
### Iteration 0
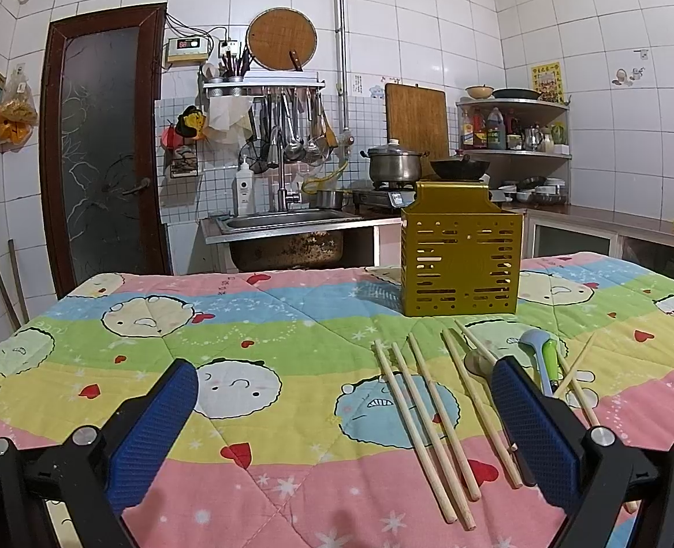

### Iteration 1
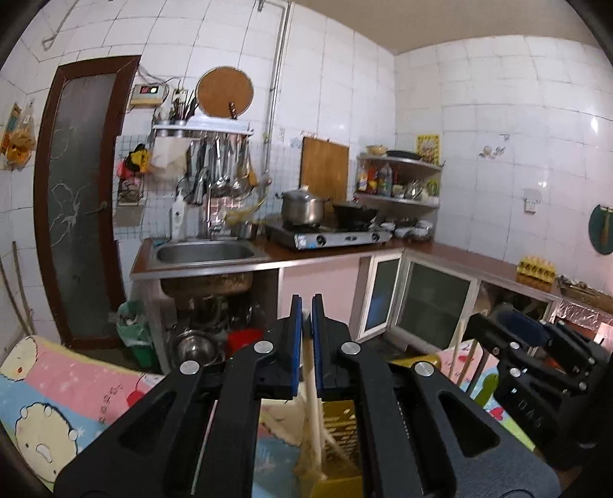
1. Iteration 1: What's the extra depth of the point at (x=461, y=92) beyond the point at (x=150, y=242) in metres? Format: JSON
{"result_m": 0.33}

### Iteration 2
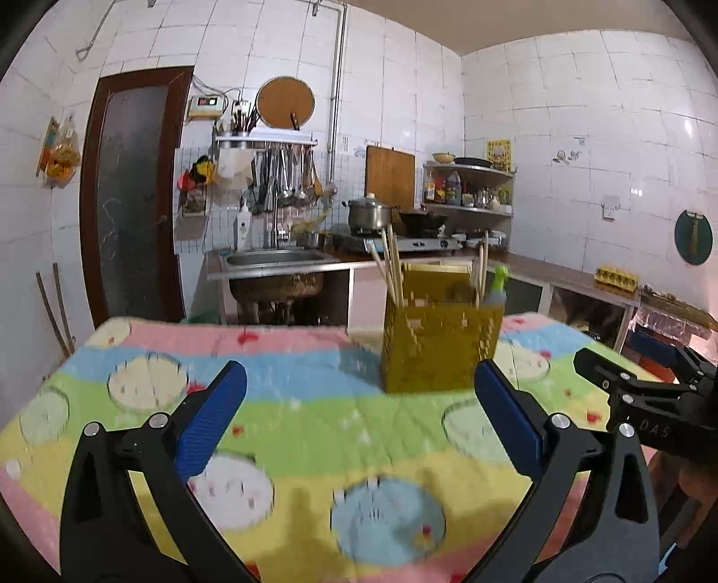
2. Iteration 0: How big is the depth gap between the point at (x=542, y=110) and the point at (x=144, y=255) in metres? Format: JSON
{"result_m": 0.26}

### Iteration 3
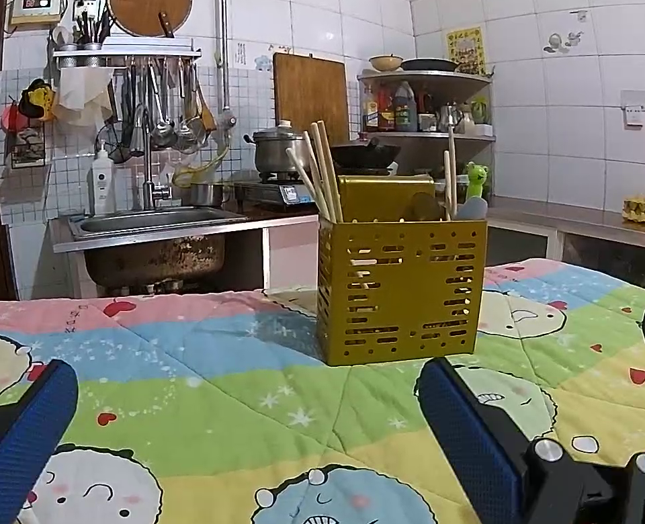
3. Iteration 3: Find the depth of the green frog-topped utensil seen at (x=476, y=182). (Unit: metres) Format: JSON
{"result_m": 0.38}
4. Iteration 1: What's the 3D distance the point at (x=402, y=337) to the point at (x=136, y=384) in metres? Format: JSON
{"result_m": 1.63}
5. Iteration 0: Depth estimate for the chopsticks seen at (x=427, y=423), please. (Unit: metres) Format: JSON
{"result_m": 0.24}
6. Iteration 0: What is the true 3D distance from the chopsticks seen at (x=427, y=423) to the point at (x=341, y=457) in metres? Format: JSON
{"result_m": 0.07}
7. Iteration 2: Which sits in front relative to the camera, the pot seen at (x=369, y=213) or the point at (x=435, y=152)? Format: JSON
{"result": "pot seen at (x=369, y=213)"}
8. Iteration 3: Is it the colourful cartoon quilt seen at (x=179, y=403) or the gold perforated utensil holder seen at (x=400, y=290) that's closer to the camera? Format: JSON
{"result": "colourful cartoon quilt"}
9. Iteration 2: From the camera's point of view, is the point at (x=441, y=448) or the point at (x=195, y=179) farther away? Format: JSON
{"result": "point at (x=195, y=179)"}
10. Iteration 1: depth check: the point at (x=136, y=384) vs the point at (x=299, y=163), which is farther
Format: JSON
{"result": "point at (x=299, y=163)"}
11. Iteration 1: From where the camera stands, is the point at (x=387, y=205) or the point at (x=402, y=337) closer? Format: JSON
{"result": "point at (x=402, y=337)"}
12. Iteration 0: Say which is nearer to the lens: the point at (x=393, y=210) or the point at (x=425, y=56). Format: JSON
{"result": "point at (x=393, y=210)"}
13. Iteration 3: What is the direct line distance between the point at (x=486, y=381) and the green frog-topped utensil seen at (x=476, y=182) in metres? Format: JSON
{"result_m": 0.18}
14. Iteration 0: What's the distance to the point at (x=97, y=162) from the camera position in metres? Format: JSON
{"result_m": 1.36}
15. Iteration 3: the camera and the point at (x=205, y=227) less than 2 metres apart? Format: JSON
{"result": true}
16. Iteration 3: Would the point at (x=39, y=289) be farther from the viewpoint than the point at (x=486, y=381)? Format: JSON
{"result": true}
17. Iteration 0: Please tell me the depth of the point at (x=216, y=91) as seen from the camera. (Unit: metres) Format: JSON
{"result_m": 1.40}
